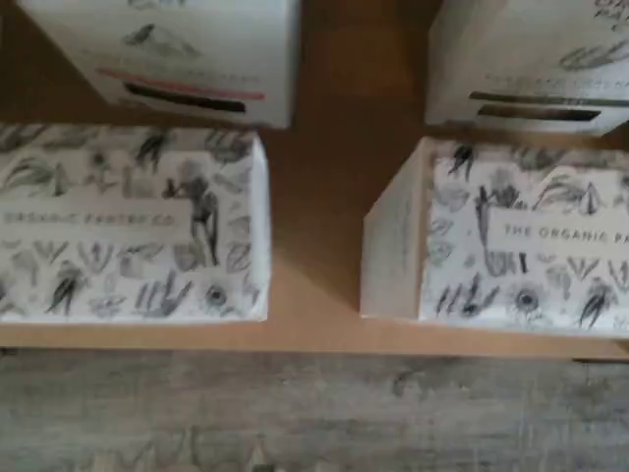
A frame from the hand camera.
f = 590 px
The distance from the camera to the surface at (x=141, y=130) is 20 centimeters.
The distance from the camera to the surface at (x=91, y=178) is 19 centimeters.
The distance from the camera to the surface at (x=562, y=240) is 20 centimeters.
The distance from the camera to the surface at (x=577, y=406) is 46 centimeters.
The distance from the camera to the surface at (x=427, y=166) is 20 centimeters.
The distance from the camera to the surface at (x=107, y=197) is 19 centimeters.
